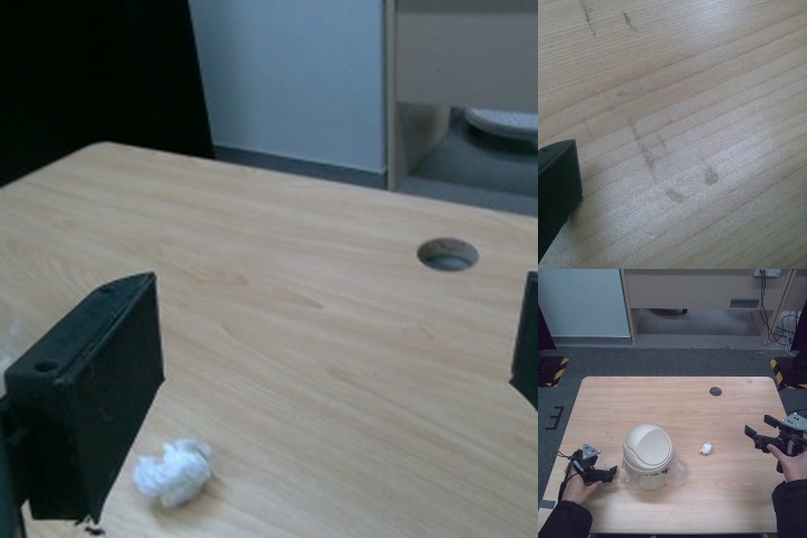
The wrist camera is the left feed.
Prompt: What's the actual width across the small crumpled white paper ball at pixel (173,471)? I need it in m. Tell me briefly.
Response: About 0.040 m.

Prompt: Let me know the depth of the small crumpled white paper ball at pixel (173,471). I need it in m. Answer in a sentence.
Response: I'd estimate 0.244 m.

